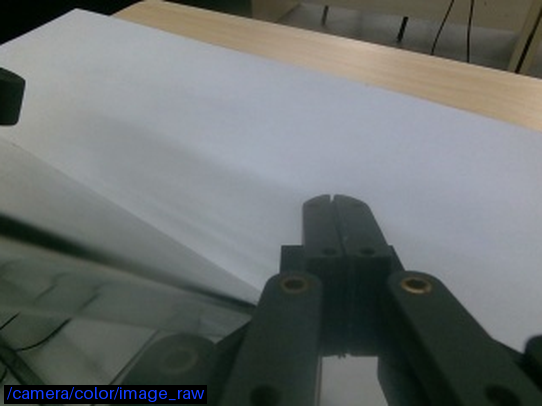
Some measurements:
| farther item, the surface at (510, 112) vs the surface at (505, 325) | the surface at (510, 112) |
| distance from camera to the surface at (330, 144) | 246 mm |
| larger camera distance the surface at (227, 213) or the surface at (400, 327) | the surface at (227, 213) |
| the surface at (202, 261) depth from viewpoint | 199 mm |
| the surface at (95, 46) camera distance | 397 mm |
